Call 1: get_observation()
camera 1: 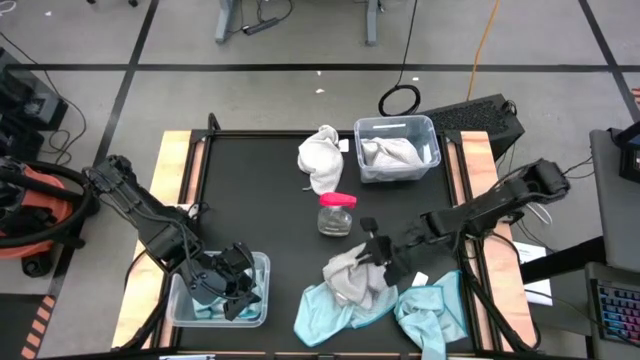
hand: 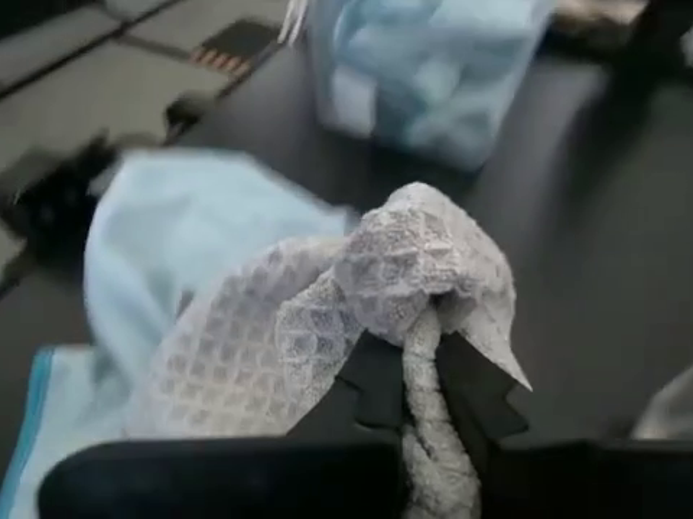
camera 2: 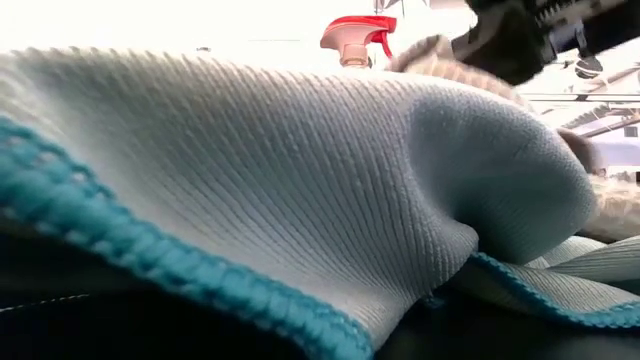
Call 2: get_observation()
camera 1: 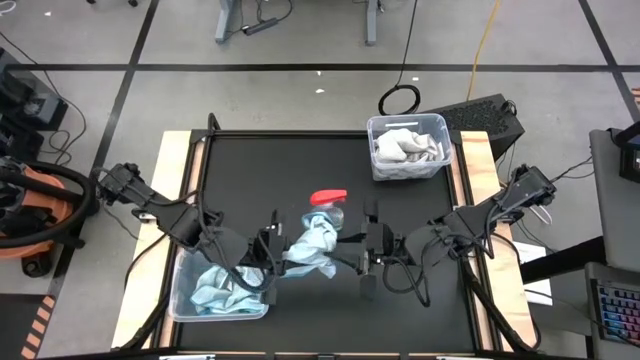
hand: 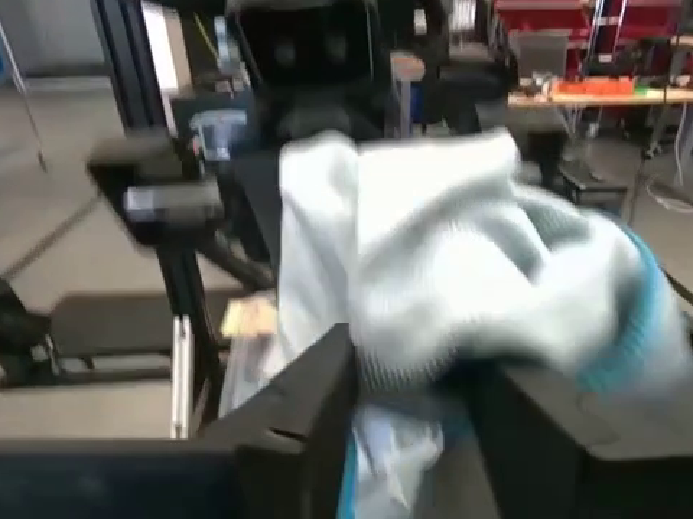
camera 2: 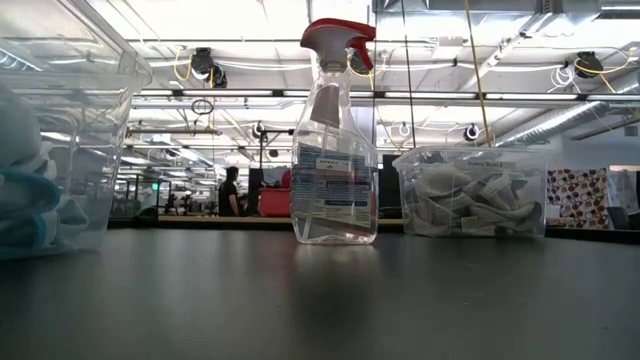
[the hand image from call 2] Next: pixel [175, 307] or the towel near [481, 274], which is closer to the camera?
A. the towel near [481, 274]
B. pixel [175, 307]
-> A
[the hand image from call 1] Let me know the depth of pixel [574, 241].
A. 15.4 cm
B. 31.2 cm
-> B
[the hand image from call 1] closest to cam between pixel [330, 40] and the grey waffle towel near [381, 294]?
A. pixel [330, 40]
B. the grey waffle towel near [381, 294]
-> B
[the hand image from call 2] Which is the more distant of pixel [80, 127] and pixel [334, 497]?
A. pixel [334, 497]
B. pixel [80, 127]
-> B
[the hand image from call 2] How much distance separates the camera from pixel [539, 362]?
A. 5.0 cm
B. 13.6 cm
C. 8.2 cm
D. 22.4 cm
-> C
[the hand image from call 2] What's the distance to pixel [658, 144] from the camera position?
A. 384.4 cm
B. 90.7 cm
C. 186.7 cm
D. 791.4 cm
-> A
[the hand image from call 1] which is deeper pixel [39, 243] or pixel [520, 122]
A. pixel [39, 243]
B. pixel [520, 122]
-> B
